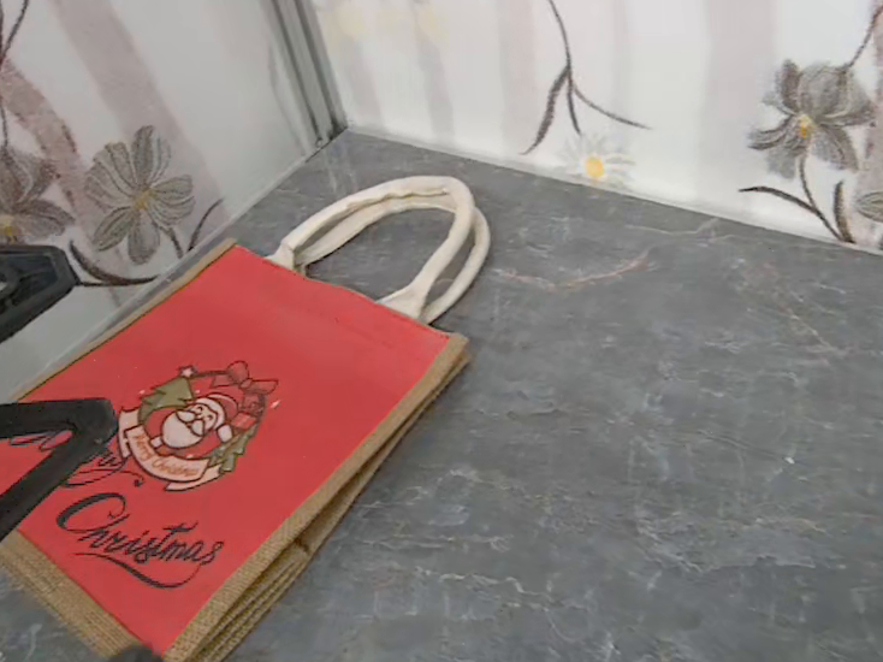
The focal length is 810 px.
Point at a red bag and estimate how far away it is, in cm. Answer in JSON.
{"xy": [291, 331], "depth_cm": 59.8}
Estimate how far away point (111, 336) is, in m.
0.608
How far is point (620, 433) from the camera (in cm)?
52.2
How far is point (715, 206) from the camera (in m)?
0.709
